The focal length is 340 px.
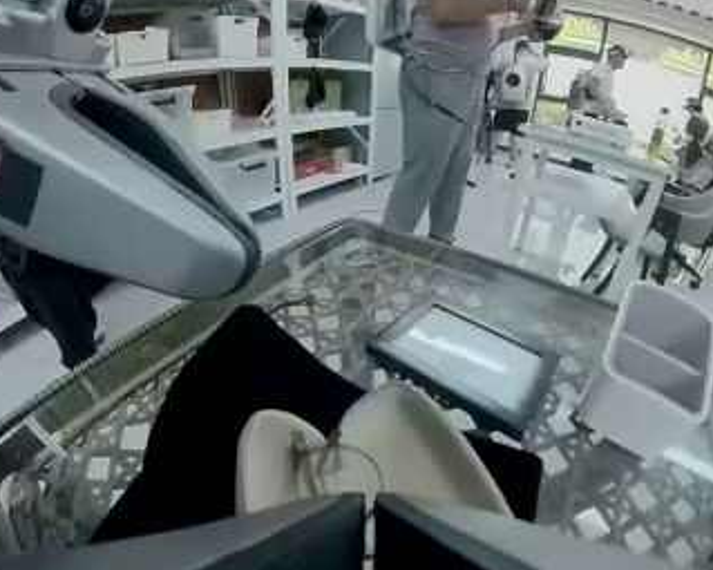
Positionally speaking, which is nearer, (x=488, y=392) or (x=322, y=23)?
(x=488, y=392)

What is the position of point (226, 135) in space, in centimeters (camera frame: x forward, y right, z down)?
(180.6, -73.6, -86.3)

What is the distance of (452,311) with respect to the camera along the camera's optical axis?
1.131ft

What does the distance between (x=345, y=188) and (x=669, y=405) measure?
9.177ft

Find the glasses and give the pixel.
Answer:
[322,448]

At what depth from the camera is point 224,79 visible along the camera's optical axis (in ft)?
6.709

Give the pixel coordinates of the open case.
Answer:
(428, 432)

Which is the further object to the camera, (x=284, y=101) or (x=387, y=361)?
(x=284, y=101)

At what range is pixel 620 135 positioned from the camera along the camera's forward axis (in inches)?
42.50

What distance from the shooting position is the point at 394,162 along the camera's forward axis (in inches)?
125.54

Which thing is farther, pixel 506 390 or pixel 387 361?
pixel 387 361

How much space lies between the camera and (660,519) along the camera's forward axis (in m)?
0.164

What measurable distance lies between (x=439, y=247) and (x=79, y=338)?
1175 mm

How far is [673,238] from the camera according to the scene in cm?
103.2

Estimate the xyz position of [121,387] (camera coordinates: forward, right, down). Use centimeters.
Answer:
(28.3, -23.3, 9.5)

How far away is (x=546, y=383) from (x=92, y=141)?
32.2cm

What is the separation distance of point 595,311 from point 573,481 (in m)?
0.252

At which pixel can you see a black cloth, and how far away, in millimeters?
[204, 394], 238 millimeters

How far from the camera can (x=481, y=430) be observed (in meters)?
0.249

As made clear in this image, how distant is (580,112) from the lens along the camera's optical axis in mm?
1158
